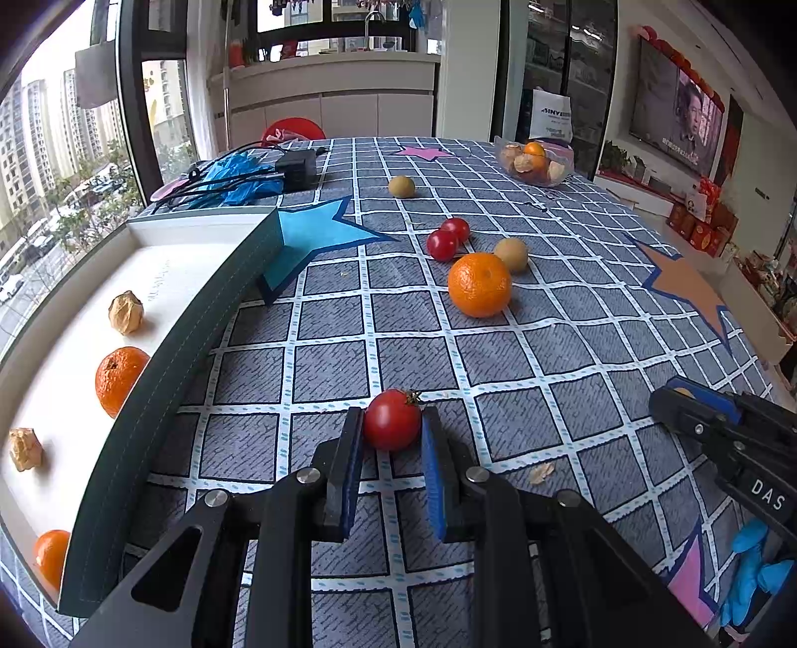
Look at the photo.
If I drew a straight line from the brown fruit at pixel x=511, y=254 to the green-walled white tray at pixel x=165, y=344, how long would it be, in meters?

0.211 m or so.

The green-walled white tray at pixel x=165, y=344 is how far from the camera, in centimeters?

The green-walled white tray at pixel x=165, y=344 sits about 11.2 cm away.

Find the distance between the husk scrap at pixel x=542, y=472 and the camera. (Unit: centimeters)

11.0 cm.

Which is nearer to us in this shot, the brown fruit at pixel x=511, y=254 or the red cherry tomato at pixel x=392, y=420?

I'd say the red cherry tomato.

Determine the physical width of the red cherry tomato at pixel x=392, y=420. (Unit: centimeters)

I'd put it at 2.2 cm.

